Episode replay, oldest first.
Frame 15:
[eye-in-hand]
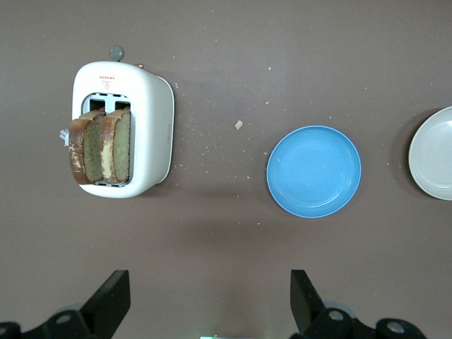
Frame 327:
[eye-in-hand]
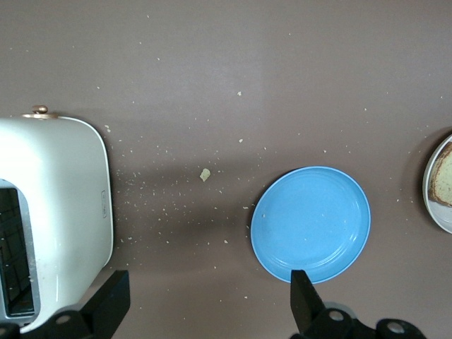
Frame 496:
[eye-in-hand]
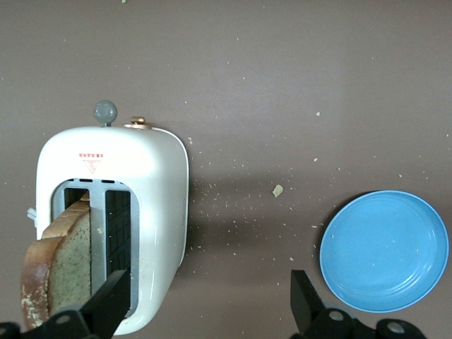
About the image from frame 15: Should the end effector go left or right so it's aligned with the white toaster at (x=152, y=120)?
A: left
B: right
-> A: left
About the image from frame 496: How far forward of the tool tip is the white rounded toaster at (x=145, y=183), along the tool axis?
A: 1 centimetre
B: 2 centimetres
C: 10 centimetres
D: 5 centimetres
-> C: 10 centimetres
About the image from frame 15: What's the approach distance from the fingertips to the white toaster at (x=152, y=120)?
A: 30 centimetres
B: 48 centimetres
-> A: 30 centimetres
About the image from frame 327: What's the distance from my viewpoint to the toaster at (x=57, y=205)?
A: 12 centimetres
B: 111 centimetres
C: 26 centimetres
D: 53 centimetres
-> C: 26 centimetres
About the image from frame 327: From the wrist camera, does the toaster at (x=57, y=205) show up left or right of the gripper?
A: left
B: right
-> A: left
